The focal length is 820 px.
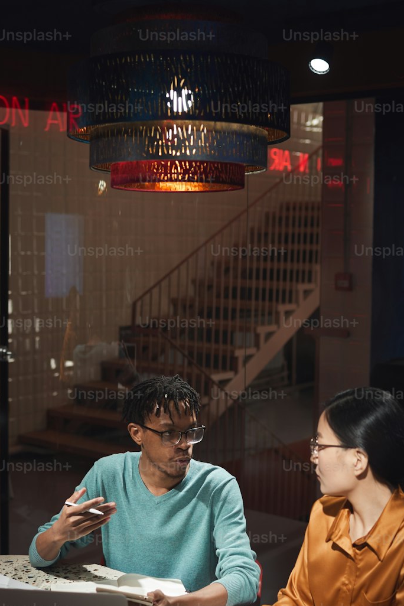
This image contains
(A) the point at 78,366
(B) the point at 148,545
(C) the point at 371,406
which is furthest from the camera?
(A) the point at 78,366

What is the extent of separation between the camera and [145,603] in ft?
6.41

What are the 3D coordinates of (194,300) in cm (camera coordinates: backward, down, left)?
(-455, -2, 4)

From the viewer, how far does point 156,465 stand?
2.56 metres

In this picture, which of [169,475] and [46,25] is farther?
[46,25]

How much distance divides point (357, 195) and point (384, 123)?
379mm

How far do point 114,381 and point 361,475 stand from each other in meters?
2.70

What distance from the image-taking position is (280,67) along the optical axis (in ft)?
6.98

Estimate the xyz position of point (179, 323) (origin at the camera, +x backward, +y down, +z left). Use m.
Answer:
(-4.59, 0.12, 0.12)

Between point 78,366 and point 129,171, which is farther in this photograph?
point 78,366

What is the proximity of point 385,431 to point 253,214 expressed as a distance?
250 centimetres

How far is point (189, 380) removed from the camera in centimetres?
462

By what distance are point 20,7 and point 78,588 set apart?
2.52 meters

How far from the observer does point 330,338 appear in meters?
4.25

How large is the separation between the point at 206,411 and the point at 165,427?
83.6 inches

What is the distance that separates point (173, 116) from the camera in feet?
6.46

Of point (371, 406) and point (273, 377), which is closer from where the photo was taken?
point (371, 406)

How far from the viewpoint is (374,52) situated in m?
3.88

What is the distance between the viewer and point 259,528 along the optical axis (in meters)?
4.55

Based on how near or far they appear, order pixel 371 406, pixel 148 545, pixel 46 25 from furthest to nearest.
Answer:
pixel 46 25, pixel 148 545, pixel 371 406

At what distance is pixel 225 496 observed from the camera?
2537mm

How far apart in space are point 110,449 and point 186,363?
65 cm

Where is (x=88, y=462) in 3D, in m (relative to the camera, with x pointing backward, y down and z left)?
(-4.67, 0.90, 0.65)
